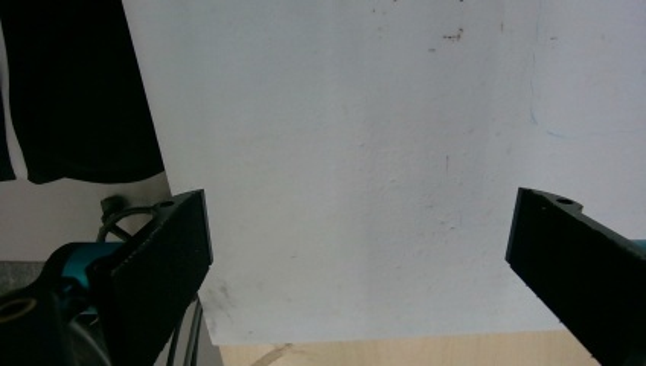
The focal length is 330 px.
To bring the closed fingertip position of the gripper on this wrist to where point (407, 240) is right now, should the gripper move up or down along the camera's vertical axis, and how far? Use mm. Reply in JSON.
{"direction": "down", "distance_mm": 45}

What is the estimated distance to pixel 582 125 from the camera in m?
0.260

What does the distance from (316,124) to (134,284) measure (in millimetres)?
215

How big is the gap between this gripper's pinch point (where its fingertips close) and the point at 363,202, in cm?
17.6

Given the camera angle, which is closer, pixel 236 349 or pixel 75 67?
pixel 75 67

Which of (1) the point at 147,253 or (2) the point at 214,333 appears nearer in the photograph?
(1) the point at 147,253

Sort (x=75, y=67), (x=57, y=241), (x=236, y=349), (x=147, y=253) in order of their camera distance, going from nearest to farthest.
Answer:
(x=147, y=253), (x=75, y=67), (x=236, y=349), (x=57, y=241)

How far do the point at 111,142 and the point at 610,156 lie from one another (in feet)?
1.536

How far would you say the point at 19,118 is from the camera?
1.021 ft

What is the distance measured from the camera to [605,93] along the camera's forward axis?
25.2 cm

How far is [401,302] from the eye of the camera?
32.0 centimetres

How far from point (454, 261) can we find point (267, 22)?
25.7 centimetres

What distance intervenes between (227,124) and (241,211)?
0.252 feet

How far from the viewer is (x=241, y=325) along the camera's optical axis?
0.335m

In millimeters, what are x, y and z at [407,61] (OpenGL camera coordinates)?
(64, 90, -248)

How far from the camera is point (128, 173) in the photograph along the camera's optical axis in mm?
408

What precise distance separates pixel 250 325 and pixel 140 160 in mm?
225

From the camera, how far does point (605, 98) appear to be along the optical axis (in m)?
0.252

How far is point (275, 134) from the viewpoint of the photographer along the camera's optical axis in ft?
0.884

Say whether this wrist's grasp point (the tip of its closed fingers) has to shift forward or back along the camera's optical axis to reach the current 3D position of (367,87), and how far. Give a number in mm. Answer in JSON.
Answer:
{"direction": "forward", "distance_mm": 143}

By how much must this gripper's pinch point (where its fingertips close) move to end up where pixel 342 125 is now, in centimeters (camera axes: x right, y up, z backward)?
(0.7, 5.2, -15.3)

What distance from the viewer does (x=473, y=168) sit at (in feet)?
0.898

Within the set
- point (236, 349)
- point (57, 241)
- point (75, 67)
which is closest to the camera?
point (75, 67)

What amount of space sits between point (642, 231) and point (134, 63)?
0.481 metres

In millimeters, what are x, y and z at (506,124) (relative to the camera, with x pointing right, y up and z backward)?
(146, 46, -261)

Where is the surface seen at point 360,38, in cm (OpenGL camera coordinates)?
(2.8, 10.6, -24.4)

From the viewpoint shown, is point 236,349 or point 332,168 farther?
point 236,349
